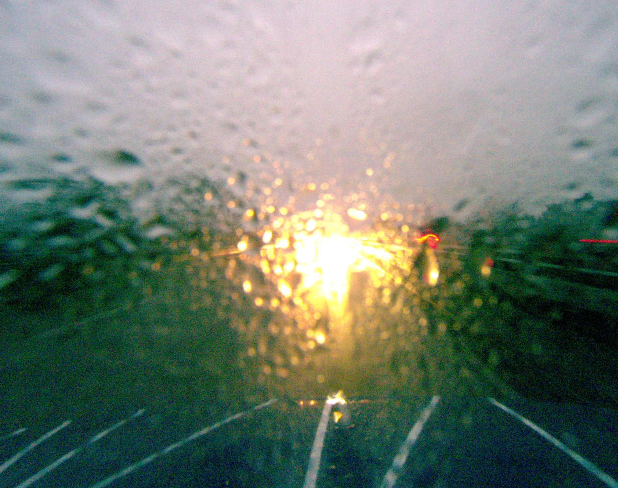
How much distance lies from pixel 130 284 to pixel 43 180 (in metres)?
10.7

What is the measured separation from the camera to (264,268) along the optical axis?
17447mm

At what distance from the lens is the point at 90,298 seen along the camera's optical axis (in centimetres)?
1021

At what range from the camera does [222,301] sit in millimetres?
8639

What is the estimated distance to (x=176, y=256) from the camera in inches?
737

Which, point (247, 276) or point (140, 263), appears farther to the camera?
point (140, 263)

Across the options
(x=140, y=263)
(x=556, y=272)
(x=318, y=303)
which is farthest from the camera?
(x=140, y=263)

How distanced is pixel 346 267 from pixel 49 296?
11.6 m

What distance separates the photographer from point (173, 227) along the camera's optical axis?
40405 millimetres

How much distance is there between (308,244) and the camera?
41835 mm

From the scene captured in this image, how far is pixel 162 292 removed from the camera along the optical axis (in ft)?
35.5

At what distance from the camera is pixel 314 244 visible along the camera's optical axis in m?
41.6

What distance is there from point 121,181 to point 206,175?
14.2m

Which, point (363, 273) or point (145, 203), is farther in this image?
point (145, 203)

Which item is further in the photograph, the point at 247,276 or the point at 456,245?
the point at 247,276

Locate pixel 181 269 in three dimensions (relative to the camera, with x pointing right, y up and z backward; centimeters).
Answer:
(-724, -146, -1866)

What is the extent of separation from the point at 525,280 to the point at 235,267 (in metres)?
16.3

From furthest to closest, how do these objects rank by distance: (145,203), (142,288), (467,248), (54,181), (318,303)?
1. (145,203)
2. (54,181)
3. (142,288)
4. (467,248)
5. (318,303)

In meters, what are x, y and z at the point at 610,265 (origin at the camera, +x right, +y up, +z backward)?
(4.43, -0.32, -4.30)

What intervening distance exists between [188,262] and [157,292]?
9.47 meters

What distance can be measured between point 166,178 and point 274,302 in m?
36.7

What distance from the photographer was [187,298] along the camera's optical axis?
9194 mm

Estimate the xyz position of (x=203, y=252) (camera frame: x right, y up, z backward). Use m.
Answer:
(-8.66, -0.65, -26.85)
